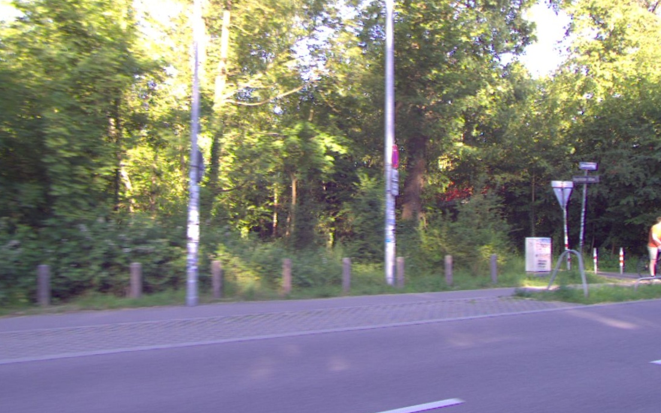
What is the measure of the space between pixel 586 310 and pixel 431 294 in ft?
9.75

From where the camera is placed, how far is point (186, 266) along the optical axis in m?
12.0

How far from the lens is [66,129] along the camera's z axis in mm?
11685

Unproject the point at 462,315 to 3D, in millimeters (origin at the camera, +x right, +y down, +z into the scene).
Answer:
(2027, 1620, 9225)

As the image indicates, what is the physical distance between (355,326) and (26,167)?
28.8 feet

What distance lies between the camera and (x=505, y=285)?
14701mm

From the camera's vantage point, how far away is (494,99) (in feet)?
75.4

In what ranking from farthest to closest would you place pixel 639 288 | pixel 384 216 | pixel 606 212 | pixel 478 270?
pixel 606 212 → pixel 478 270 → pixel 384 216 → pixel 639 288

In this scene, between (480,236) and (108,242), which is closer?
(108,242)

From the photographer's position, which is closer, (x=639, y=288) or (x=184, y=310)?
(x=184, y=310)

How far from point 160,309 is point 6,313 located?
2.39 metres

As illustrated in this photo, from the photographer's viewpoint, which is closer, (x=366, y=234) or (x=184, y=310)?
(x=184, y=310)

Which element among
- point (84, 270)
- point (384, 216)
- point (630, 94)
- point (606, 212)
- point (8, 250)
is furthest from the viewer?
point (630, 94)

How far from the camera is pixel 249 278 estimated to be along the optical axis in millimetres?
12606

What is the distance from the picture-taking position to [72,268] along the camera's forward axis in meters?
10.7

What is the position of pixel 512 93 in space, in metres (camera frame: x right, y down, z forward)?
(7.24, -4.36, 24.16)

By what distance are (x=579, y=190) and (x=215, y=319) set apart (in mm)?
24698

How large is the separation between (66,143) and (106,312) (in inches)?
155

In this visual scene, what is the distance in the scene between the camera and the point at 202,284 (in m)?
12.2

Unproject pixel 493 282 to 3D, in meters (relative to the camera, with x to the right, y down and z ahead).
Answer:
(4.26, 1.93, 15.74)

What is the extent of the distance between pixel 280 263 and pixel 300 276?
0.88 meters

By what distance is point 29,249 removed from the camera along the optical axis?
1042 centimetres

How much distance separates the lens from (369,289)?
1339 cm
